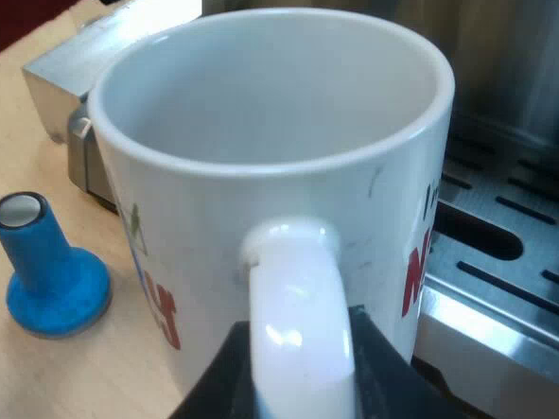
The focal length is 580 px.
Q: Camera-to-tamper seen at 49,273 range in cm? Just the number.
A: 27.5
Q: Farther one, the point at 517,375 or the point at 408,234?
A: point at 517,375
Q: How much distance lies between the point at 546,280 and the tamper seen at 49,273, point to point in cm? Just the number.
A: 22.5
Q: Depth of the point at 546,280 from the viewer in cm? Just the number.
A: 24.9
